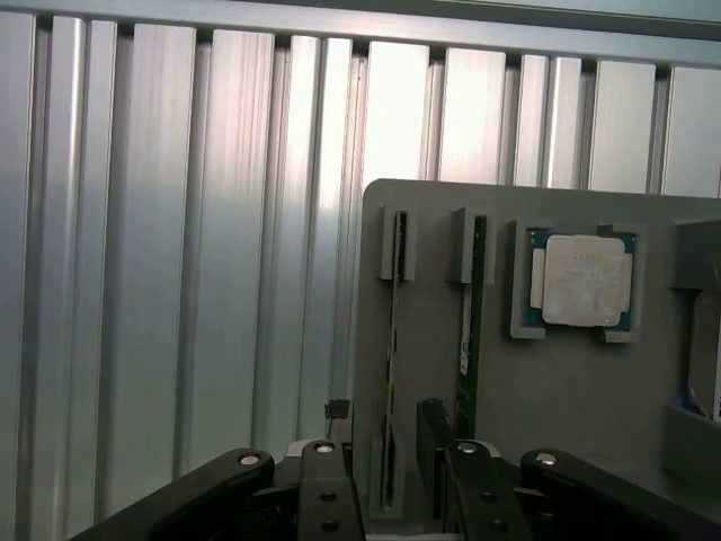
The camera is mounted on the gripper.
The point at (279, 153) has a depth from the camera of 23 cm.
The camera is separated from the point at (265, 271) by 23 cm.
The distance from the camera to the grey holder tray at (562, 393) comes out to 22 cm.
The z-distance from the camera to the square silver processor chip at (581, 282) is 21 cm.
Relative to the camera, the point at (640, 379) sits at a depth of 22 cm.
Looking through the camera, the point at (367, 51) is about 23 cm away.
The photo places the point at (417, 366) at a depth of 22 cm.
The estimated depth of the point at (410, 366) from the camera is 22 cm.
